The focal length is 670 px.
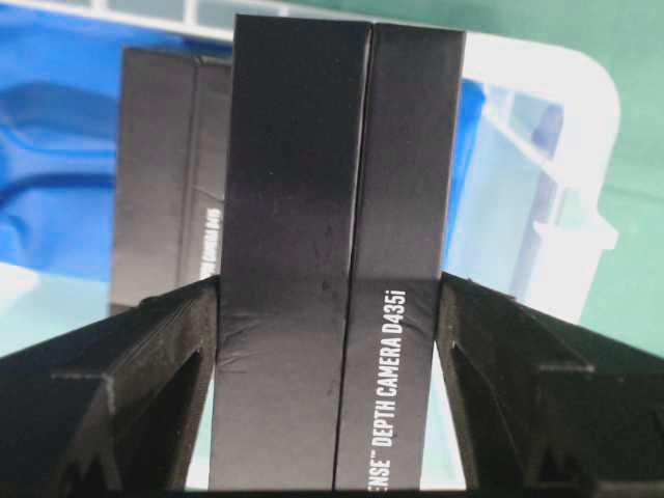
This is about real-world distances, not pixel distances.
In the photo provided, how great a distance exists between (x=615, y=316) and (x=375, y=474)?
1.035 ft

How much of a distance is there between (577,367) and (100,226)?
337 millimetres

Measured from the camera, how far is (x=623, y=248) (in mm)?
407

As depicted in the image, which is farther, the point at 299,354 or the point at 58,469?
the point at 299,354

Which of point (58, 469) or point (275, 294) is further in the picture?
point (275, 294)

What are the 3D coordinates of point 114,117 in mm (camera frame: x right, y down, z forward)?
(-115, -77, 366)

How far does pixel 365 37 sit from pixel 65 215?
0.980 feet

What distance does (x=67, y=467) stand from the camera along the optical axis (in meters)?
0.08

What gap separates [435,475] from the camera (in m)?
0.29

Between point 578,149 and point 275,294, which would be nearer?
point 275,294

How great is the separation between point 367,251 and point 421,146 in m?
0.02

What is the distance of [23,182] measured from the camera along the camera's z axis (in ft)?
1.24

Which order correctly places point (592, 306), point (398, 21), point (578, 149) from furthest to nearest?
1. point (592, 306)
2. point (398, 21)
3. point (578, 149)

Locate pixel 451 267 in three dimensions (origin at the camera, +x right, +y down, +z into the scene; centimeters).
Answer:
(6.9, 0.4, 37.6)

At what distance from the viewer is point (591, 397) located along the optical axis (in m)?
0.08

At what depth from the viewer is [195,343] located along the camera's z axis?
0.13m

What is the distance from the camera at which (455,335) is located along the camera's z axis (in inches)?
5.23

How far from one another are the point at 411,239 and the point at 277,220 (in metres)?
0.03

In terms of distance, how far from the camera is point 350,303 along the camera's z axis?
144 mm

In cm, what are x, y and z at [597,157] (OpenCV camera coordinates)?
(9.1, -3.5, 22.8)

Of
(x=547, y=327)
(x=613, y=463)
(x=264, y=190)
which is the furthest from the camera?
(x=264, y=190)

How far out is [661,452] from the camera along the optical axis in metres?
0.08

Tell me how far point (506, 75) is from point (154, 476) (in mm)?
167
